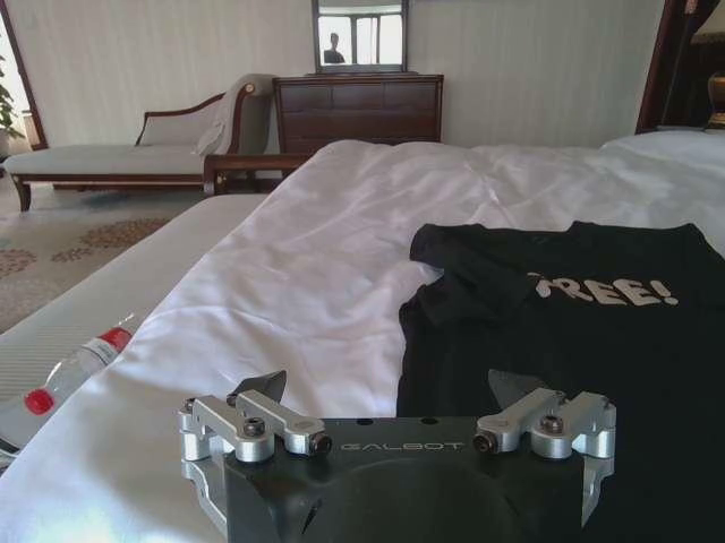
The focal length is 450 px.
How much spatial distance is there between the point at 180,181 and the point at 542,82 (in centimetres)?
276.0

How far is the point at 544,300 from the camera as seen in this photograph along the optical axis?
0.50 metres

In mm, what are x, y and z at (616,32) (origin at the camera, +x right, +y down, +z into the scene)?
(1832, -1786, 3217)

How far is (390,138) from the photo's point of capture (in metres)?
3.13

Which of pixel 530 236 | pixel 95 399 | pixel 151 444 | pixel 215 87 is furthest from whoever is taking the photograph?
pixel 215 87

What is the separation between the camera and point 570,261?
0.61 m

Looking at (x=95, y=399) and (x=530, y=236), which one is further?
(x=530, y=236)

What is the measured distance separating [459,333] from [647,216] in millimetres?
570

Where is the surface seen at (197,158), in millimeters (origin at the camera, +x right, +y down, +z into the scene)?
(-1136, -805, 3019)

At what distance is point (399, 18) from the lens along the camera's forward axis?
322.8 cm

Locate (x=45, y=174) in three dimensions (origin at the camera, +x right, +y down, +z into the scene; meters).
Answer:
(-2.227, -0.716, 3.083)

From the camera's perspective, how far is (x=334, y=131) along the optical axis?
3.13 meters

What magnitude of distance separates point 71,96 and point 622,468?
445.5cm

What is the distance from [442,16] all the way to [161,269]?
10.046 ft

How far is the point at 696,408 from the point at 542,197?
0.67 meters

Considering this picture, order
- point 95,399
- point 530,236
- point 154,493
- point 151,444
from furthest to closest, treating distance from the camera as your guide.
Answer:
point 530,236
point 95,399
point 151,444
point 154,493

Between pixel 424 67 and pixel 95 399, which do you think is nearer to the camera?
pixel 95 399

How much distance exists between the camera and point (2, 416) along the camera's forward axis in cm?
58.5

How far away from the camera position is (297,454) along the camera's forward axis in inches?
5.06

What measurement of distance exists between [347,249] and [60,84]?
13.351 ft

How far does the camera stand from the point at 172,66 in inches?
136.09

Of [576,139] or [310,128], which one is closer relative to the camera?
[310,128]

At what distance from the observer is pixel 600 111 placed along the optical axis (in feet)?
11.26
